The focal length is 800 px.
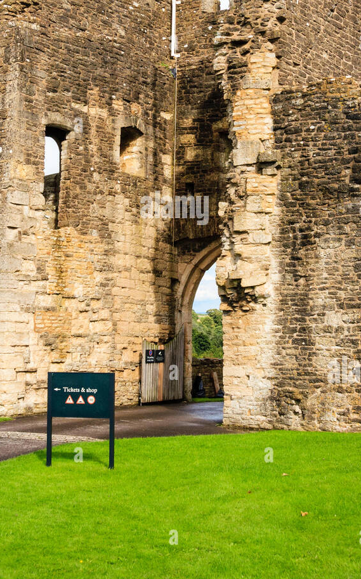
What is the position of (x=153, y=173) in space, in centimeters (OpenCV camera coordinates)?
(-63, -268, 1842)

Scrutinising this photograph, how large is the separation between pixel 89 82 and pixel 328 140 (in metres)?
6.07

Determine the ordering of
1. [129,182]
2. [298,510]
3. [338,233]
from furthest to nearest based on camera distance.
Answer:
[129,182] → [338,233] → [298,510]

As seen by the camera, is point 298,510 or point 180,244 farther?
point 180,244

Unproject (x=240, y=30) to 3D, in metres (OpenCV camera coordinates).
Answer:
(1.04, -4.53, 13.82)

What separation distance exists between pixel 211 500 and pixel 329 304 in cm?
515

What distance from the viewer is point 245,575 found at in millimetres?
6097

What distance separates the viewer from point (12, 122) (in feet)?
48.7

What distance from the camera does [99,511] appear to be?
7.81m

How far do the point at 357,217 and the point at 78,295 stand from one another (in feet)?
20.4

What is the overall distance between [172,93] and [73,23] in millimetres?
3520

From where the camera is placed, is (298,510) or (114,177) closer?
(298,510)

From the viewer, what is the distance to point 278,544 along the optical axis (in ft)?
22.2

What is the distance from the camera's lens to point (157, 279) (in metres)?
18.5

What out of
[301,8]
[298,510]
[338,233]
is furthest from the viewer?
[301,8]

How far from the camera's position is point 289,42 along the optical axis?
14.1m

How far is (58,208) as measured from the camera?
16.1 metres

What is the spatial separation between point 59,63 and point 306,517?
1126cm

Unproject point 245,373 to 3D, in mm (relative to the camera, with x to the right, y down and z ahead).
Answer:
(1064, 1372, 13351)

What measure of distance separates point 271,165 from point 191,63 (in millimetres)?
7157

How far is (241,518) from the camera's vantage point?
7.50 meters

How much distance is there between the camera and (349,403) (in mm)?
12249

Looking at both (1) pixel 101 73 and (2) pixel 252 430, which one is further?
(1) pixel 101 73
